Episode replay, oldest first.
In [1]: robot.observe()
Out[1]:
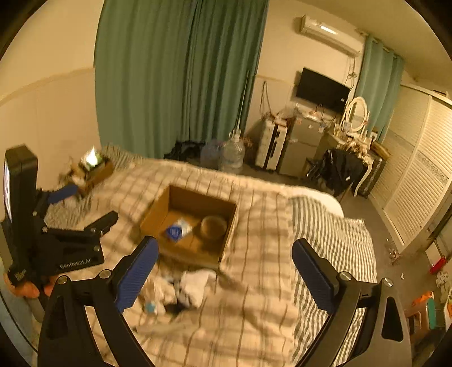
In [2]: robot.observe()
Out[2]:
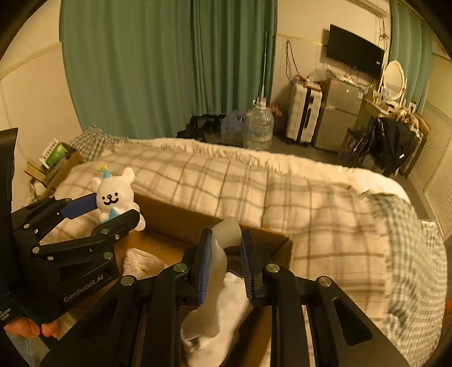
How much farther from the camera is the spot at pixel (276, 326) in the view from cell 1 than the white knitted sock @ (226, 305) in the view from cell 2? 11.2 centimetres
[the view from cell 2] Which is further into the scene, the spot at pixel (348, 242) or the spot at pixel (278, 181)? the spot at pixel (278, 181)
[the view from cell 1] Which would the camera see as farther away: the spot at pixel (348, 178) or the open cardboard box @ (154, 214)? the spot at pixel (348, 178)
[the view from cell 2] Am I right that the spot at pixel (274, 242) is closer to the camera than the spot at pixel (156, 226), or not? yes
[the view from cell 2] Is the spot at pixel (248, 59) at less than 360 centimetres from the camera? yes
